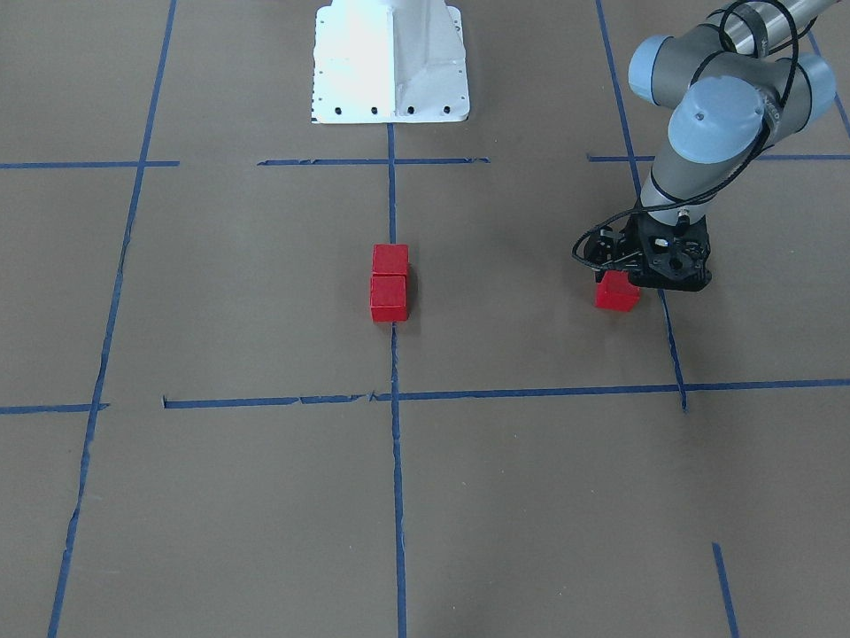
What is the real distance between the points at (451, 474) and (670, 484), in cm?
29.1
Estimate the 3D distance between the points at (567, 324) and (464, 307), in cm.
15.2
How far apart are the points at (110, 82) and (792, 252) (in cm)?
115.7
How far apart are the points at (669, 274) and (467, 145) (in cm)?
46.8
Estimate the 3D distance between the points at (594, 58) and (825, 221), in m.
0.484
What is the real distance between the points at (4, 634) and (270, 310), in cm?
48.9
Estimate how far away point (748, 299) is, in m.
0.923
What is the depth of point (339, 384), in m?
0.838
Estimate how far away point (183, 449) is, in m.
0.796
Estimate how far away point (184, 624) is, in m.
0.714
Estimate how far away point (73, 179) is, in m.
0.957
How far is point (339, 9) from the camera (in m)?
0.968
